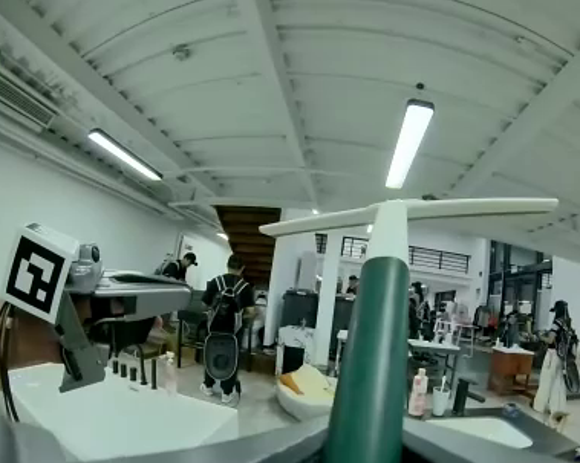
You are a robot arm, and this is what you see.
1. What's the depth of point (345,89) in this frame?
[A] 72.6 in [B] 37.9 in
[A] 72.6 in
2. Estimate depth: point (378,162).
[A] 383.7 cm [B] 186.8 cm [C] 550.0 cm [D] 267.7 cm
[D] 267.7 cm
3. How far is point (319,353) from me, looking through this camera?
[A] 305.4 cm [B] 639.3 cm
[A] 305.4 cm
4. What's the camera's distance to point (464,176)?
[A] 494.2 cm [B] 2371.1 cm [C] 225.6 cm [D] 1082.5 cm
[C] 225.6 cm
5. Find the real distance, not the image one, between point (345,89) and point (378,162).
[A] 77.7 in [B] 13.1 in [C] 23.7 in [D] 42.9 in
[D] 42.9 in
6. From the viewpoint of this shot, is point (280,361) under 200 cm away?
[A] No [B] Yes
[A] No
